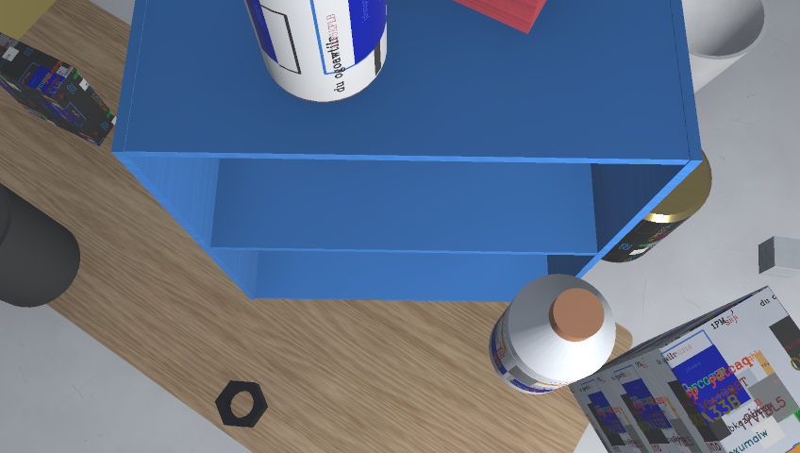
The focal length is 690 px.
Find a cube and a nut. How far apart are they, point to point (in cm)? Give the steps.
Cube: pixel (779, 257), depth ≈ 54.2 cm
Nut: pixel (228, 396), depth ≈ 51.7 cm
Offset across the image ≈ 43.7 cm
Depth offset = 54.2 − 51.7 = 2.5 cm
Distance = √(offset across the image² + depth offset²) = √(43.7² + 2.5²) = 43.8 cm
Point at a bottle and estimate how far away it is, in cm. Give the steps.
Pixel: (552, 334)
Opposite edges: (525, 285), (573, 381)
Size in the image = √((573 − 525)² + (381 − 285)²) = 107 px
Physical size ≈ 6.7 cm
Depth = focal length × physical size / size in the image = 690 × 6.7 / 107 = 43.2 cm
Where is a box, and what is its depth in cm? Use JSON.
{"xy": [53, 91], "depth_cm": 51.4}
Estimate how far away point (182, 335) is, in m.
0.545
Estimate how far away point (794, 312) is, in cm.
55.4
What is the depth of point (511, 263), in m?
0.559
